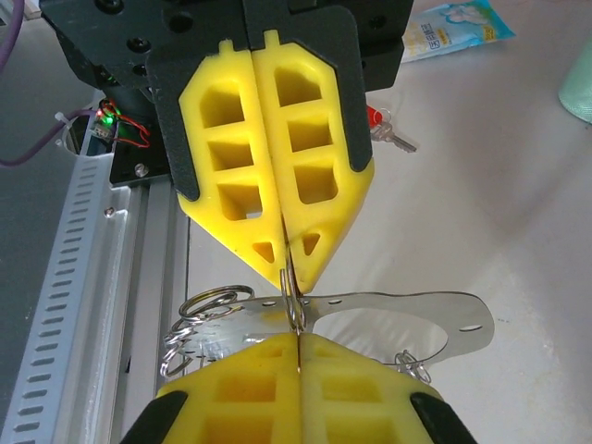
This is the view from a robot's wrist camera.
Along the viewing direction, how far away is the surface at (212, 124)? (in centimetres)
approximately 9.5 cm
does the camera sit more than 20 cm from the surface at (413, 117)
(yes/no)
yes
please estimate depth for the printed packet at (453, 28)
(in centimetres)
approximately 39.7 cm
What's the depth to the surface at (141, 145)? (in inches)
approximately 14.7 in
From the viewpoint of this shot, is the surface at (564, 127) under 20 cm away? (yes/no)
no
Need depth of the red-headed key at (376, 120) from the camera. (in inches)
approximately 14.2 in
